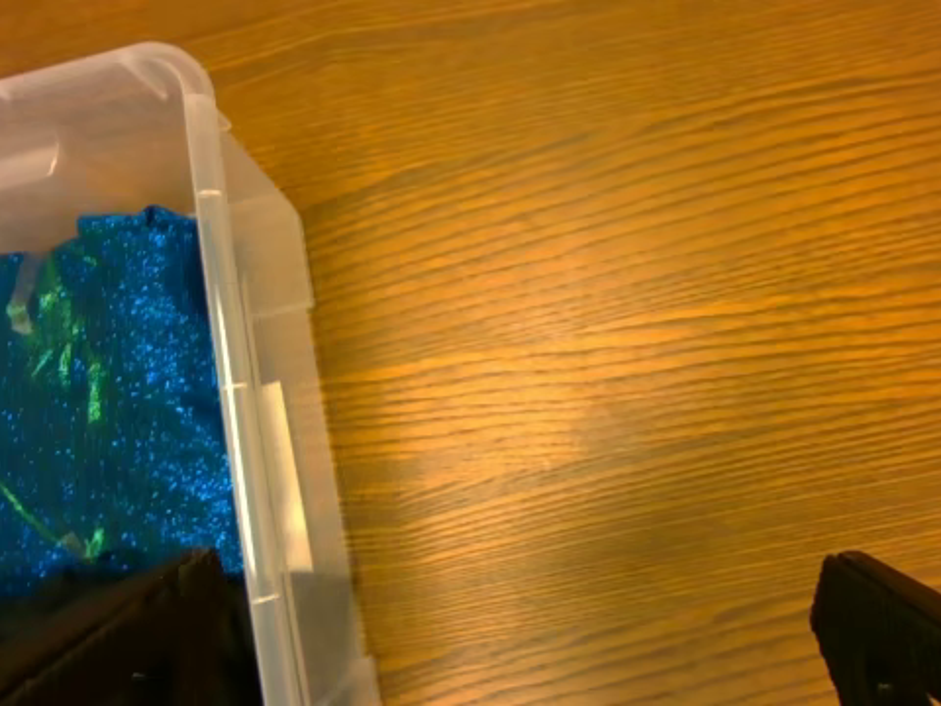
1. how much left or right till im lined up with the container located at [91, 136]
Left by 20.9cm
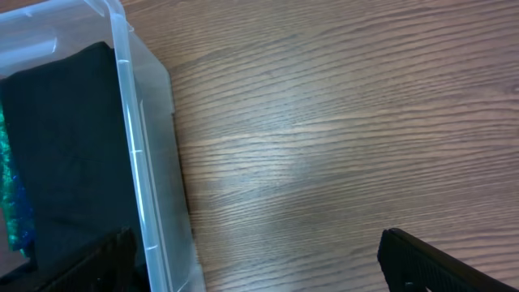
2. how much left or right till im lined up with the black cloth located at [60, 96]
Left by 23.6cm
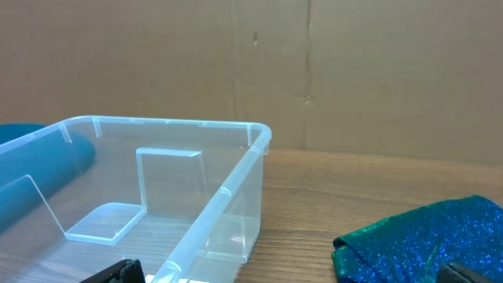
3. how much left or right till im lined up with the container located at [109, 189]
Left by 25.9cm
